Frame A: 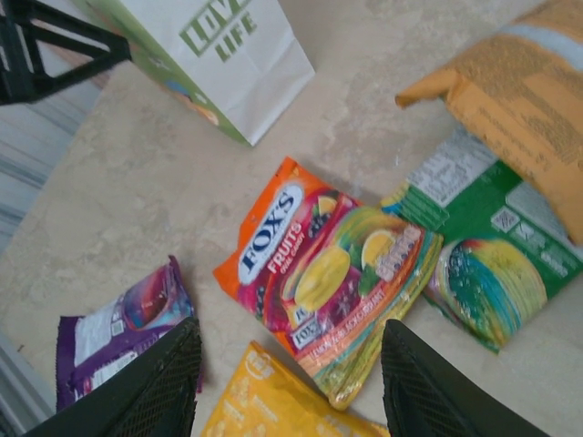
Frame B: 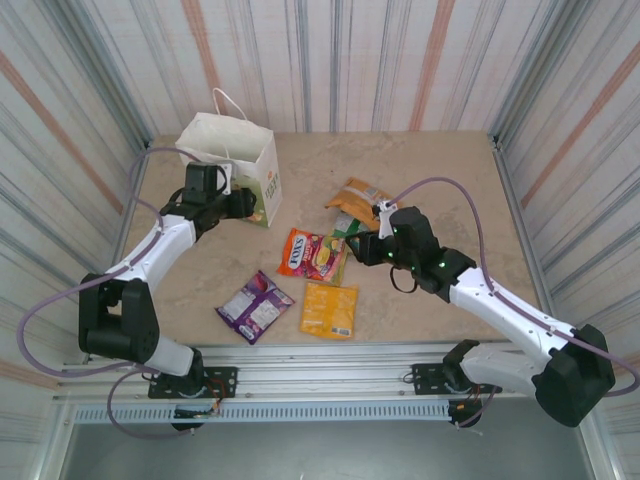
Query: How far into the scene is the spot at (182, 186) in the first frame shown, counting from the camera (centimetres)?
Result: Depth: 42.7 centimeters.
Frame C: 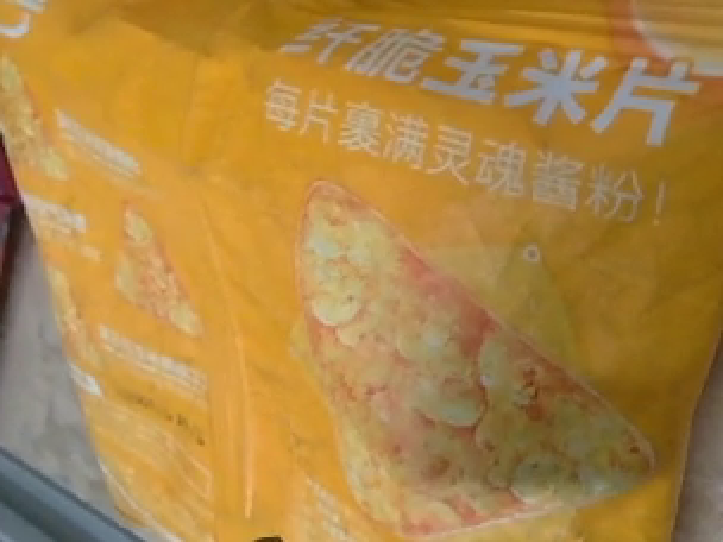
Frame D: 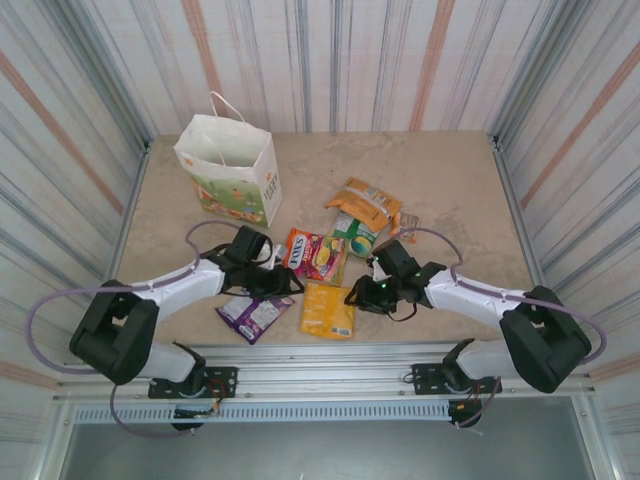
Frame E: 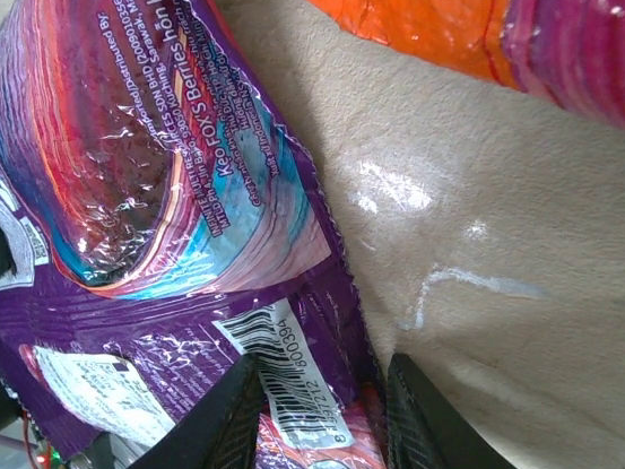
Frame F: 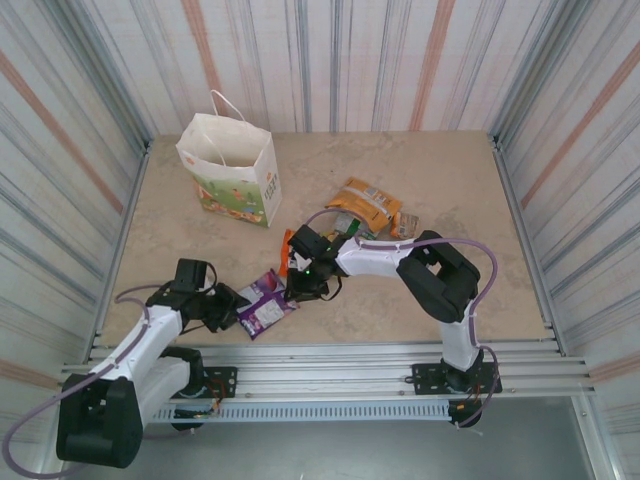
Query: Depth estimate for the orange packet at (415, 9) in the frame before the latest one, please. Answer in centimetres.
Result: Roughly 5.4 centimeters.
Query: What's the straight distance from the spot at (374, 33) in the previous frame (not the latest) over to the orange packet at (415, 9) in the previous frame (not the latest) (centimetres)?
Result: Around 0.8 centimeters.
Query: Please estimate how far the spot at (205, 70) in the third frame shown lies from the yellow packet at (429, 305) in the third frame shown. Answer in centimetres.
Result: 4.0 centimeters or so.
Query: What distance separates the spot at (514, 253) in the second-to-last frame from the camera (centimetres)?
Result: It's roughly 6.9 centimeters from the lens.
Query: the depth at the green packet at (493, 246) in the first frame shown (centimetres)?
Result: The depth is 22.1 centimeters.
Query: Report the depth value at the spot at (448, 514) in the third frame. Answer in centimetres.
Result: About 11.1 centimeters.
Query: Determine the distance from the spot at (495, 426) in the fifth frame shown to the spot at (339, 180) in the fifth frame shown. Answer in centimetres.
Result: About 5.6 centimeters.
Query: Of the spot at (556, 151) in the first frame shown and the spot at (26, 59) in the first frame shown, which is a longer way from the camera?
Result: The spot at (26, 59) in the first frame shown sits farther back.
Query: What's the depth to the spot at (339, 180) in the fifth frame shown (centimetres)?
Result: Roughly 8.4 centimeters.
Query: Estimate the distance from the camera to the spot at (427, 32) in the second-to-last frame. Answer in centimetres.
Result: I'd say 5.4 centimeters.
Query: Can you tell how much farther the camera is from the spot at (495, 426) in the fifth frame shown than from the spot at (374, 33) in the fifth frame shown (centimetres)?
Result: I'd say 2.5 centimeters.
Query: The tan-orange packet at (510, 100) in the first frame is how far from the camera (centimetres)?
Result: About 21.5 centimeters from the camera.
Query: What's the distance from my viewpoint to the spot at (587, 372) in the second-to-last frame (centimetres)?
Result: Close to 7.0 centimeters.
